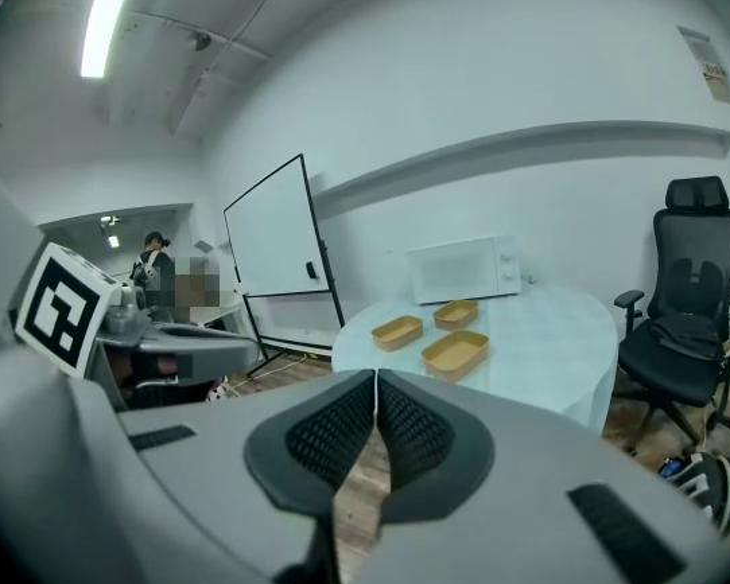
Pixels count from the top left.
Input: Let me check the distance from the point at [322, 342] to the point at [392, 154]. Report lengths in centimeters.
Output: 165.9 centimeters
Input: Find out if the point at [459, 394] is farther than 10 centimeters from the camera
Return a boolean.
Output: false
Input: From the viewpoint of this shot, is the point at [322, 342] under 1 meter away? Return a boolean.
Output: false
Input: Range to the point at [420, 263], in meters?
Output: 0.827 meters
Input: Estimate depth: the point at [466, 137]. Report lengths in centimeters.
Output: 75.2 centimeters
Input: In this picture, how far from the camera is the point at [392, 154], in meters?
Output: 0.963 meters
